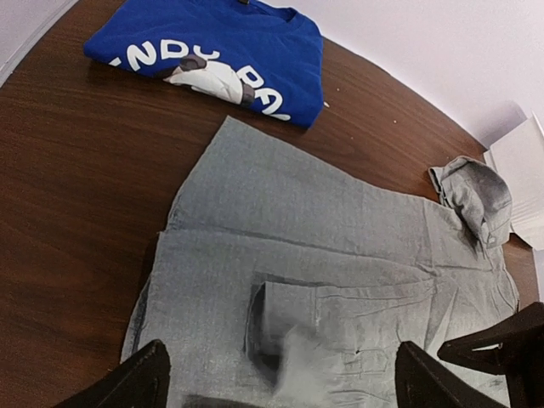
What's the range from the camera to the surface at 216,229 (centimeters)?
22.3 centimeters
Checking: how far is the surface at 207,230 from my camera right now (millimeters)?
216 millimeters
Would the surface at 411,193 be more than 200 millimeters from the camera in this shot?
Yes
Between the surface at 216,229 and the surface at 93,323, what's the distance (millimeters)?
120 millimeters
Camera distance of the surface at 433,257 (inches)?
13.1 inches
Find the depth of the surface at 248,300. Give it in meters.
0.212 meters
